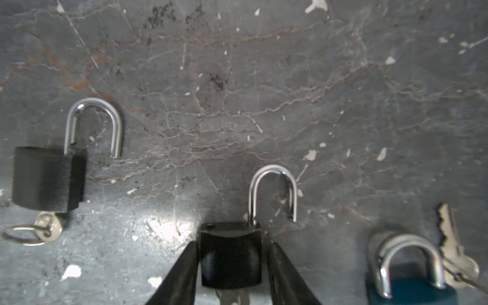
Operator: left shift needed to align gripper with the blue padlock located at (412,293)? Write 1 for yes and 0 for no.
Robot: 0
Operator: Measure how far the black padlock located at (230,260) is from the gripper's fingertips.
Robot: 12 mm
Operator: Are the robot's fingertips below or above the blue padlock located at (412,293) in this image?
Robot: above
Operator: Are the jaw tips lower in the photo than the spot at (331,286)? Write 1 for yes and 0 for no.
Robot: 0
